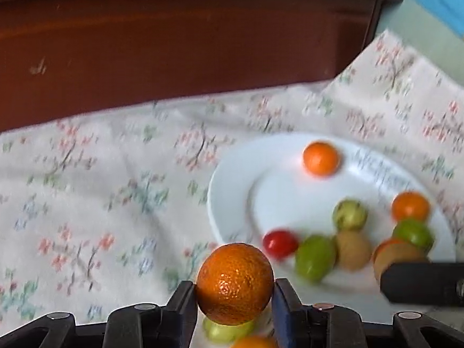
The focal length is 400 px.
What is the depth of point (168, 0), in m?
0.32
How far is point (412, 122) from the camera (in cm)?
42.2
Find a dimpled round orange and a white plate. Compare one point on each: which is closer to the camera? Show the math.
Dimpled round orange: pixel (235, 281), depth ≈ 14.2 cm
White plate: pixel (261, 187), depth ≈ 32.5 cm
Compare the depths: 14.2 < 32.5
Closer to the camera: dimpled round orange
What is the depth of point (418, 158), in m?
0.40
